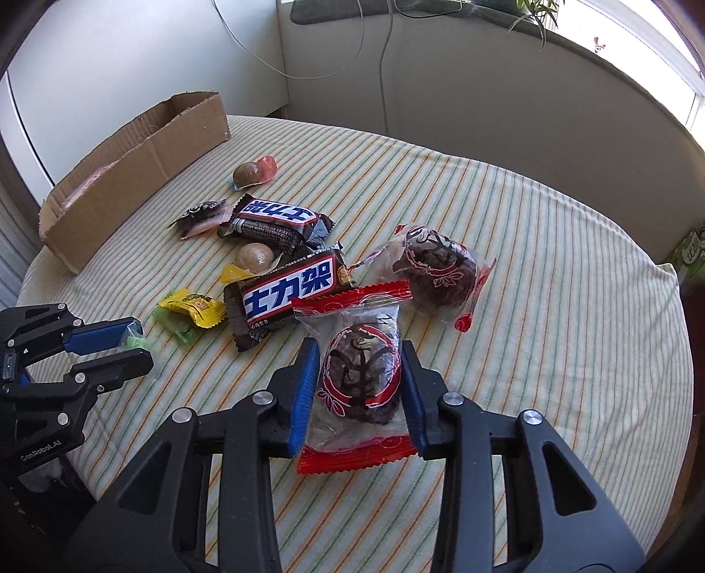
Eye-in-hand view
Operator: Which lies at the greater depth: the surface at <226, 246> or the chocolate bar located at <291, 295>?
Robot: surface at <226, 246>
Operator: Which is the closer of the two, the red-edged wrapper located at <357, 374> or the surface at <346, 191>?
Robot: red-edged wrapper located at <357, 374>
Operator: From where the camera sits, does the surface at <410, 507> lie nearer than the surface at <287, 147>?
Robot: Yep
Operator: From the camera, how far is the surface at <428, 100>? Answer in mm. Digits only.
Robot: 471
